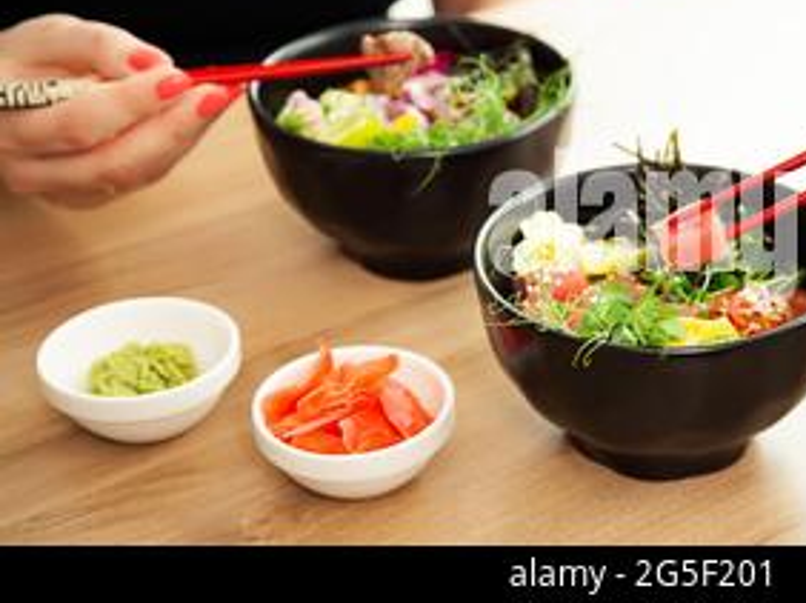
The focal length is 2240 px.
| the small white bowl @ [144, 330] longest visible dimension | 7.9 centimetres |
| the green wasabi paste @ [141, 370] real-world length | 4.2 centimetres |
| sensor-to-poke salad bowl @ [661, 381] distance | 78.6 centimetres |
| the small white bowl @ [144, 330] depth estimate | 90.5 centimetres |
